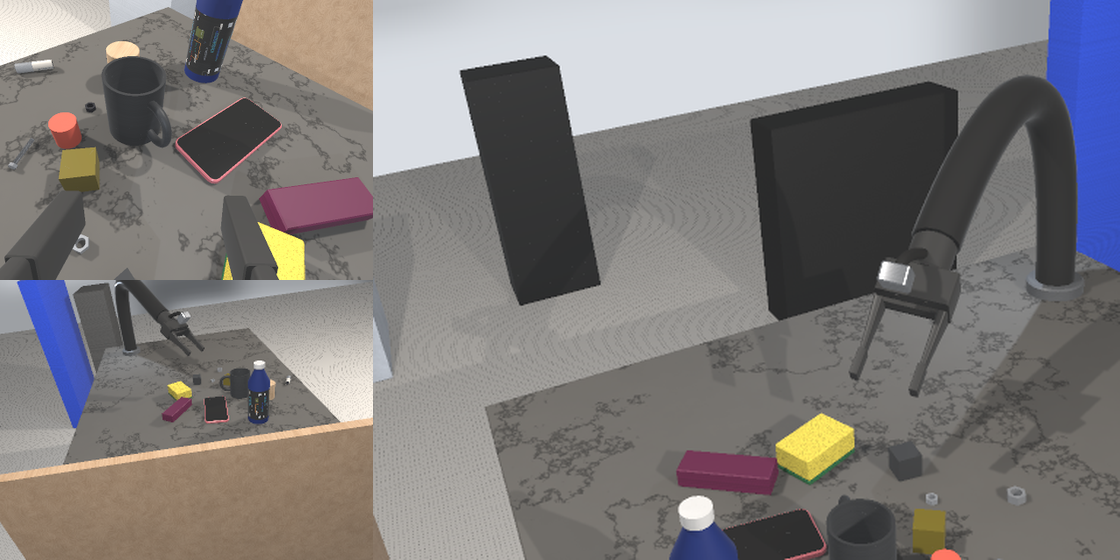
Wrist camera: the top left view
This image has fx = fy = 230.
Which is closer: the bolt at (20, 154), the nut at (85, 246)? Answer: Looking at the bolt at (20, 154) and the nut at (85, 246), the camera sits closer to the nut.
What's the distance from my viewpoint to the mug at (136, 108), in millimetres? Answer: Relative to the camera, the mug at (136, 108) sits at a depth of 233 millimetres.
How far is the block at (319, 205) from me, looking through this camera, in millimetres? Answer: Looking through the camera, the block at (319, 205) is about 248 millimetres away.
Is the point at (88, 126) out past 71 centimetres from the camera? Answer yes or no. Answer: No
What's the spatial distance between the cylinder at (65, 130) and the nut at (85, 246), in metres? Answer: The distance of the cylinder at (65, 130) from the nut at (85, 246) is about 0.119 metres.
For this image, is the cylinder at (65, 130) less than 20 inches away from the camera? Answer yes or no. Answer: Yes
